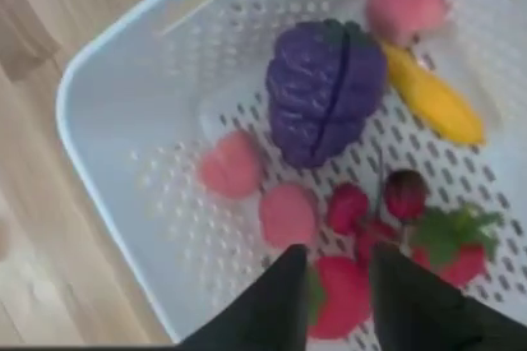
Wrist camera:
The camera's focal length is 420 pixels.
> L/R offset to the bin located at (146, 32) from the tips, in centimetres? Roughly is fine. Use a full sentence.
Measured left/right from the fingertips, the bin located at (146, 32) sits 6 centimetres to the left.
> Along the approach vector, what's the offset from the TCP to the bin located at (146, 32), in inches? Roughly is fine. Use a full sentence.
The bin located at (146, 32) lies ahead of the gripper tips, along the gripper axis, by 2 inches.
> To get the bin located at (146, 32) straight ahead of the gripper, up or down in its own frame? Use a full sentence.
In the gripper's frame, pointing straight at the bin located at (146, 32) requires the gripper to move up.
